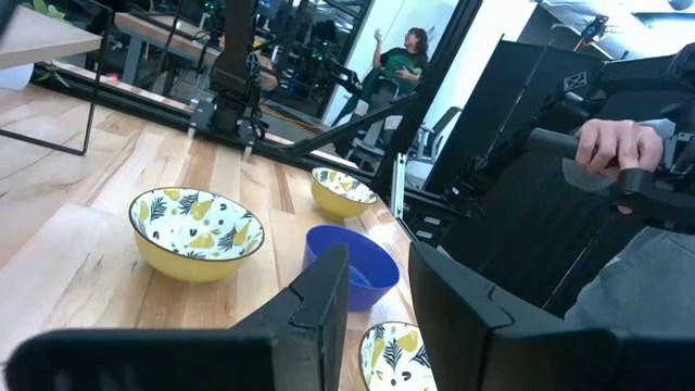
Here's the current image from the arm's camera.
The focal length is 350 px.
Q1. Horizontally speaking, does the patterned bowl at (199, 231) need to move left or right to be in the middle of the image?
A1. right

Q2. In relation to the blue bowl at (375, 275), is the patterned bowl at (199, 231) right or left in the image?
A2. left

Q3. Which vertical direction in the image should the gripper move in to line up with the blue bowl at (375, 275)?
A3. down

